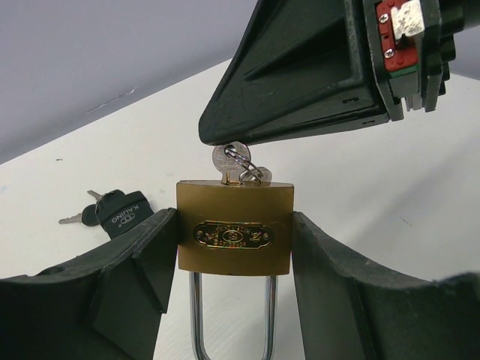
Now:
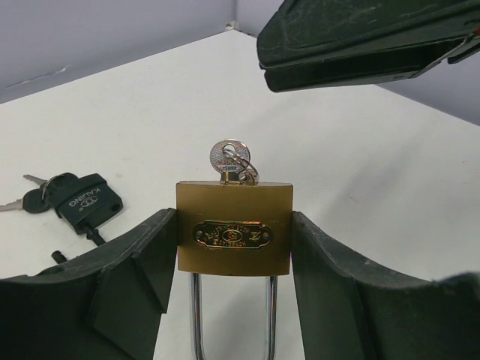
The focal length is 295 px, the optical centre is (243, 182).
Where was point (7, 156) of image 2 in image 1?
[78, 173]
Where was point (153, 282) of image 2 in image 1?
on the gripper
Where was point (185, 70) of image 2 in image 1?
hidden
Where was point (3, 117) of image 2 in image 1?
[81, 139]
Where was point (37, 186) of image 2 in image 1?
[95, 201]
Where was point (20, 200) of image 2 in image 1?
[80, 214]
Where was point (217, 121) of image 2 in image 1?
hidden
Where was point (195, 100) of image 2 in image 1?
hidden
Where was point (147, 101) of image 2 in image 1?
[197, 116]
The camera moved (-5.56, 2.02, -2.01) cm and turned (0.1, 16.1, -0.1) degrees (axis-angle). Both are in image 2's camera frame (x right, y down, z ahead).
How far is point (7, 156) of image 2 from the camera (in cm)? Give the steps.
Match in image 1: (78, 173)
Lens distortion: small
Corrected for the turn = (78, 173) rotated by (-0.1, -16.1, 0.1) degrees = (-55, 171)
Shift in x = -55 - 7 = -62 px
Pixels from centre = -55 - 243 = -298 px
Depth = (focal length * move right - pixels from centre * move ahead) / shift = (295 * (-5.56) - (-298) * (-2.01)) / (-62) = (-1640.2 - 598.98) / (-62) = -2239.18 / (-62) = 36.1 cm
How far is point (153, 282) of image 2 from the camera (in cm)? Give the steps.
Match in image 1: it moves with the camera, so can't triangulate
Depth by eye: about 10.4 cm
